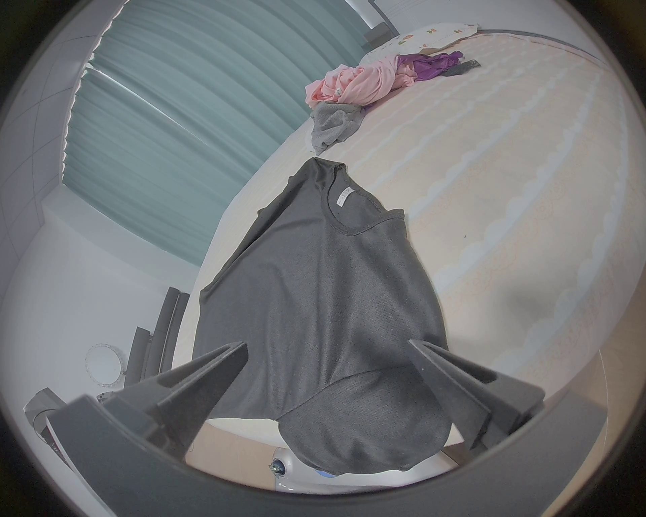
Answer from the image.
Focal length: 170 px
Depth of point (389, 226) from the viewer in centimetres?

Roughly 17.0 centimeters.

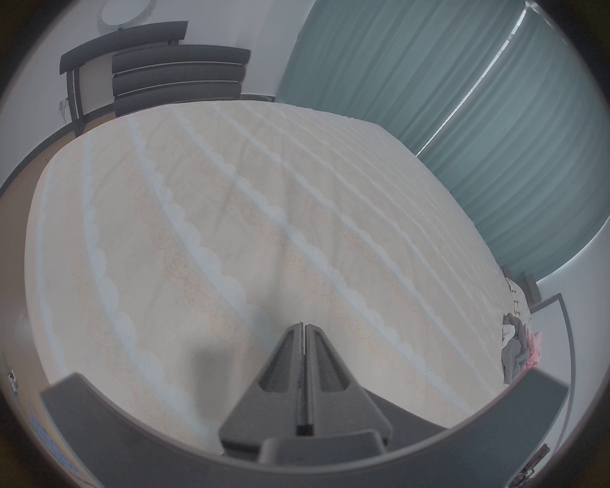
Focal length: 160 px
Depth of point (230, 132) from the viewer in centimetres?

Roughly 21.4 centimeters.

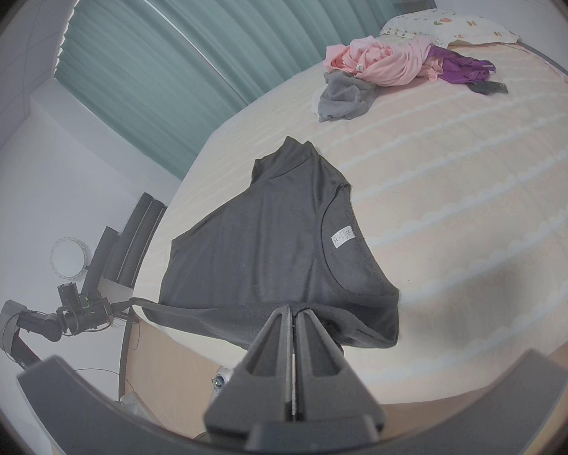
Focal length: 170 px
Depth of point (281, 65) from the viewer in centimetres?

Roughly 105.5 centimeters.

